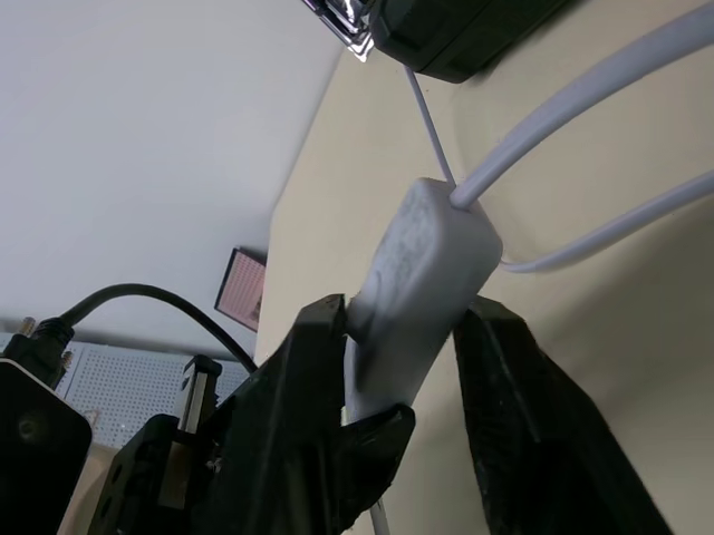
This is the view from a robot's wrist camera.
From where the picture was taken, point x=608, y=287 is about 13.9 cm away.
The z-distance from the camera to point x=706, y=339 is 11.0 cm.
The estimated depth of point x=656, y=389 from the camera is 11.9 cm.
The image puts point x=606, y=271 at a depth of 14.0 cm.
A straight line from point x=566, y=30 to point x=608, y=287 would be 12.0 cm long.
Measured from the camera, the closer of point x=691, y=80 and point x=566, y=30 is point x=691, y=80.
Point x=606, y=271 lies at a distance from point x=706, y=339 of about 3.6 cm.
